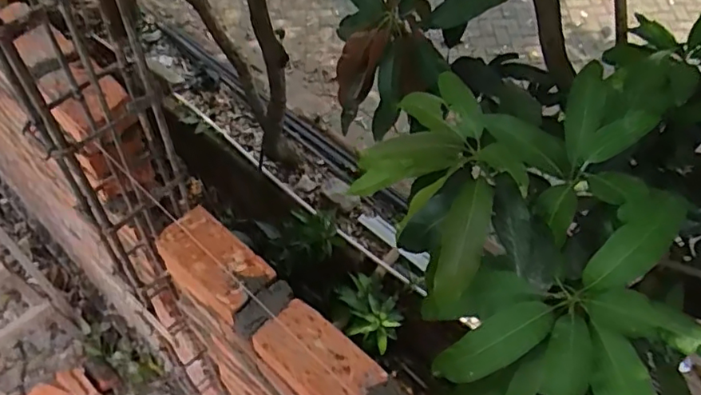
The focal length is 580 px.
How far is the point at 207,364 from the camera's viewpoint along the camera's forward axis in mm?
1479

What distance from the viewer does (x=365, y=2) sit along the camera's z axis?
1252 millimetres

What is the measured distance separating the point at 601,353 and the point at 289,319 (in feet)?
1.260

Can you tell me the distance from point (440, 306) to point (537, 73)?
2.387ft

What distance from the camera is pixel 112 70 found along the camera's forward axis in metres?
0.696

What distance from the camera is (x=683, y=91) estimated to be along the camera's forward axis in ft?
4.282

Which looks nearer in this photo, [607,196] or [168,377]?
[607,196]

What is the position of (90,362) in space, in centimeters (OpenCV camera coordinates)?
(-115.4, 73.2, 255.7)

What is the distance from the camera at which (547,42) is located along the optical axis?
140.4 centimetres

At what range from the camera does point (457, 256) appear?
754 mm

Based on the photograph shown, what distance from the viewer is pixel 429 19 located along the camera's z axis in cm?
118.3

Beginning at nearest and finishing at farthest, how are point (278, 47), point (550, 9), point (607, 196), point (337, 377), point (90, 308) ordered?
point (337, 377), point (607, 196), point (550, 9), point (278, 47), point (90, 308)

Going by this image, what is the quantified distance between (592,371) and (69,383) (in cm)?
231.3

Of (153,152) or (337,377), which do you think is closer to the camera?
(337,377)

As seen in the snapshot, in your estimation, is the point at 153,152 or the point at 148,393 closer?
the point at 153,152

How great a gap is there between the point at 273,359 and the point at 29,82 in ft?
1.305

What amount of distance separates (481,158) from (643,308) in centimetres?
27.6

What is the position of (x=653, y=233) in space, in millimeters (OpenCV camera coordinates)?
(368, 43, 699)

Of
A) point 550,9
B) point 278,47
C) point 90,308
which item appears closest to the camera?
point 550,9

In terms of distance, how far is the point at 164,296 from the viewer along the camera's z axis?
115.0 centimetres

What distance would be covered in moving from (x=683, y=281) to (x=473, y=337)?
0.952 metres

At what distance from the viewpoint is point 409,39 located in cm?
115.6

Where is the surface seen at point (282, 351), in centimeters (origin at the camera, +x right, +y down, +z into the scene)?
(-8.2, 18.4, 69.0)
